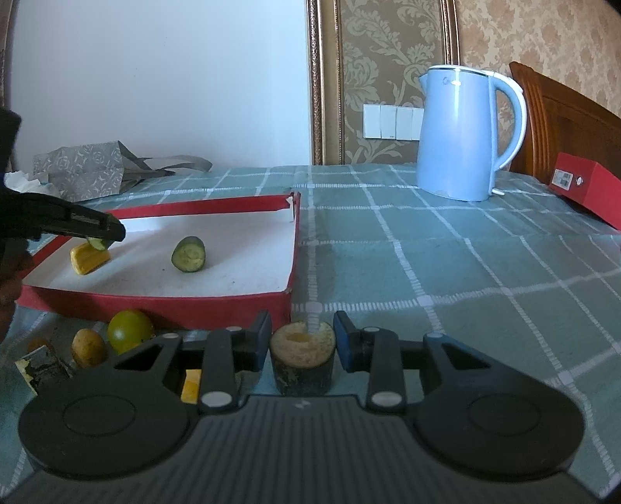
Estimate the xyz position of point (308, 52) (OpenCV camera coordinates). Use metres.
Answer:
(-0.001, -0.473, 0.569)

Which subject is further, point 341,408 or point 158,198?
point 158,198

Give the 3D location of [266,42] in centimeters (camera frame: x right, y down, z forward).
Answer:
(-11.6, -56.8, 62.8)

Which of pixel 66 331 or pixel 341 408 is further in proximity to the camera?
pixel 66 331

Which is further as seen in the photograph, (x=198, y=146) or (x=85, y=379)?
(x=198, y=146)

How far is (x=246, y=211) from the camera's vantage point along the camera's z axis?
344 millimetres

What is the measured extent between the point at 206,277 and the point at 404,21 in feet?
2.475

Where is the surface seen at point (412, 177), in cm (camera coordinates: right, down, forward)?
(20.5, -14.8, 54.5)

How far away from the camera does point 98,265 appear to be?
10.34 inches

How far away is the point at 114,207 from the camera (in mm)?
445

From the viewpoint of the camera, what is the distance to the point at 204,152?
0.766 metres

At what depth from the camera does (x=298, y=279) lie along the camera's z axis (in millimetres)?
252

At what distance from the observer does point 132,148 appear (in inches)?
29.03

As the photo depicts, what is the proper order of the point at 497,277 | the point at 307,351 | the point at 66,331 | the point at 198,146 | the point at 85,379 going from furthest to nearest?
the point at 198,146, the point at 497,277, the point at 66,331, the point at 307,351, the point at 85,379

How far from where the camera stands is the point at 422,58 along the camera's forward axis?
23.10 inches

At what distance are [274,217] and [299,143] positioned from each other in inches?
19.68

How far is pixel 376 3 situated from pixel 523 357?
0.786m

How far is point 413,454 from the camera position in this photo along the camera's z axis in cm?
4.0

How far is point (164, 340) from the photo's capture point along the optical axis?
8.0cm

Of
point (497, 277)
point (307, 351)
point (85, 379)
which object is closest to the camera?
point (85, 379)

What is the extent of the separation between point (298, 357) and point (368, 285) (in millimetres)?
140

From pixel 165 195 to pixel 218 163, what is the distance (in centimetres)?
33.8

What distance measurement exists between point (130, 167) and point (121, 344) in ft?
1.725
